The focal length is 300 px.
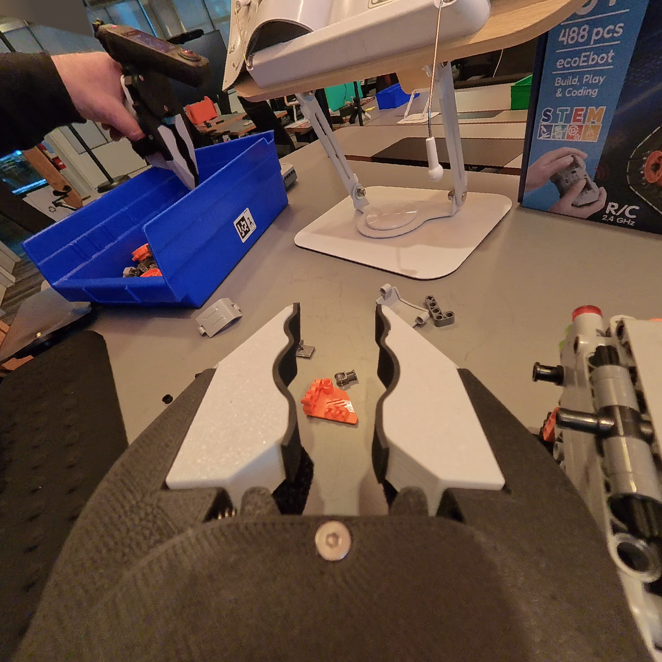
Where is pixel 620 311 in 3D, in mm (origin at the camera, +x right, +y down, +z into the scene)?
(199, -13, 198)

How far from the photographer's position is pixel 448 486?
6.1cm

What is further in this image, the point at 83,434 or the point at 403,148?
the point at 403,148

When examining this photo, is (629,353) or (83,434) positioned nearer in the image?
(629,353)

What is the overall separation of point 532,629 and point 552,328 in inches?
8.36

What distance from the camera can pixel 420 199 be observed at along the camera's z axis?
1.252ft

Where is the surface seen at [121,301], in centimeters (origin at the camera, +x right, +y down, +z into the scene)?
(-24.7, -3.5, 36.0)

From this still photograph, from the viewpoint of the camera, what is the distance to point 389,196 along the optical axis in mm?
414

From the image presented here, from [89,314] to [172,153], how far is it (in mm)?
259

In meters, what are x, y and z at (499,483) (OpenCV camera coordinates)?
(0.036, 0.032, 0.061)

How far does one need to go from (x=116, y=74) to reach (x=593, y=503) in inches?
23.36

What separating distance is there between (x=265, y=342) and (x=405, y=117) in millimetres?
2301

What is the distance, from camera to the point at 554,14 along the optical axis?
153 mm

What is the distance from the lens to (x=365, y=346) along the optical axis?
0.240m

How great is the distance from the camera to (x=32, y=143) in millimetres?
402

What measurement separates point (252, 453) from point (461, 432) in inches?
1.96

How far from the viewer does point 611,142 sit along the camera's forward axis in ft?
0.743

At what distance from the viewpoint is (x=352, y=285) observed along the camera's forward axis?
0.991 ft

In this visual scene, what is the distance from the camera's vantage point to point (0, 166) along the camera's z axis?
4.475m

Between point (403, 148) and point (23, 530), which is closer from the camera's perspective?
point (23, 530)

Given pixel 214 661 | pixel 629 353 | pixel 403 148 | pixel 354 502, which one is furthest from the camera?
pixel 403 148

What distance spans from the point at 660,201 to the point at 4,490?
521mm

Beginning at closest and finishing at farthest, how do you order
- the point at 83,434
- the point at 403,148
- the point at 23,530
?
the point at 23,530 → the point at 83,434 → the point at 403,148
